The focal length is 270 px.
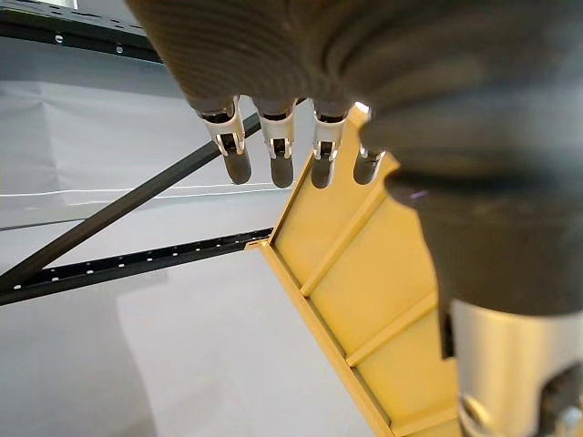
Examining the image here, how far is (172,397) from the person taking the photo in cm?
66.6

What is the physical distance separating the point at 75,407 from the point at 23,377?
0.418 feet

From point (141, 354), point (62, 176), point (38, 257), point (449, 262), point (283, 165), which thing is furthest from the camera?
point (62, 176)

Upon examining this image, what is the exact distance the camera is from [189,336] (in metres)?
0.770

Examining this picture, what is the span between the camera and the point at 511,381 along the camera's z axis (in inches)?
2.66

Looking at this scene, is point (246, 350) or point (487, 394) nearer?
point (487, 394)

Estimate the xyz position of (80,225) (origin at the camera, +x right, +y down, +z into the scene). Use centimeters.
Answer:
(-38.7, -0.3, 48.6)

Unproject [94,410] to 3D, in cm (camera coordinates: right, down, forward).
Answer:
(-44.5, 39.8, 59.2)

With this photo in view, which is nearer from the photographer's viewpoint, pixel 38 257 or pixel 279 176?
pixel 279 176

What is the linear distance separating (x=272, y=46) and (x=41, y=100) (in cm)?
115.0

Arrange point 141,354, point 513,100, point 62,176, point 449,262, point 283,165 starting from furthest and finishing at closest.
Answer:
point 62,176, point 141,354, point 283,165, point 449,262, point 513,100

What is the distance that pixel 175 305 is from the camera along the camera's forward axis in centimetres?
80.4

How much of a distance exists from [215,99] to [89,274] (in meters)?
0.577

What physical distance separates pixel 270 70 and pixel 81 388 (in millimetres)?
817

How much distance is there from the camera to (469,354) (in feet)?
0.242

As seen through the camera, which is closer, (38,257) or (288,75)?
(288,75)

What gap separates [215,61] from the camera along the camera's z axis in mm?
72

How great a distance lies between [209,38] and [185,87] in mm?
23

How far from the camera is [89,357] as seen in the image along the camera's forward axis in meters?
0.646

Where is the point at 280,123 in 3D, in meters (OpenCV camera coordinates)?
(-0.009, -0.050, 0.133)

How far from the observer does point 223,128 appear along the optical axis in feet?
0.384

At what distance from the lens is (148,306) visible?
77.4 cm

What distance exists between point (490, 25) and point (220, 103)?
76mm
